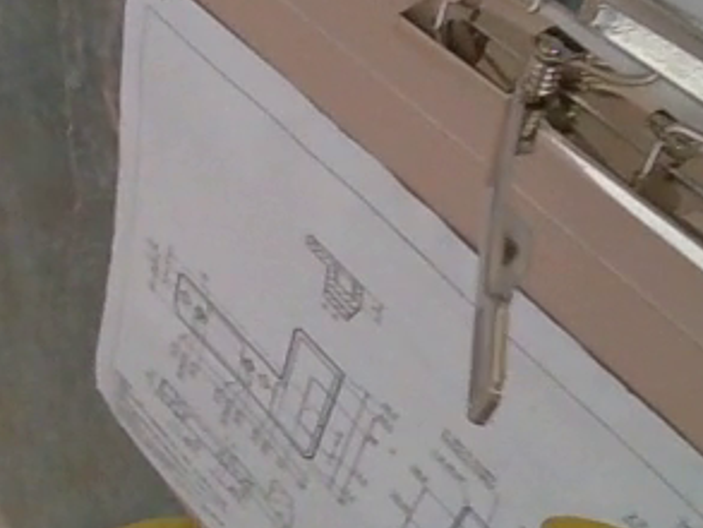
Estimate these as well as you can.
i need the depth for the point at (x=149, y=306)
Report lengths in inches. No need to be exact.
13 in
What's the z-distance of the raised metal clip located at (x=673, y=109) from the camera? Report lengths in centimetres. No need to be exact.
15 cm
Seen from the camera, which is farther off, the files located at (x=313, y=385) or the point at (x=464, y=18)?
the files located at (x=313, y=385)
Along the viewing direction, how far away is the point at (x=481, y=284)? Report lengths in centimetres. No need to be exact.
20 cm
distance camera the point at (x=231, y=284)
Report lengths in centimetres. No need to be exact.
29 cm
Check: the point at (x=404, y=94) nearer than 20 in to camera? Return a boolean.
true
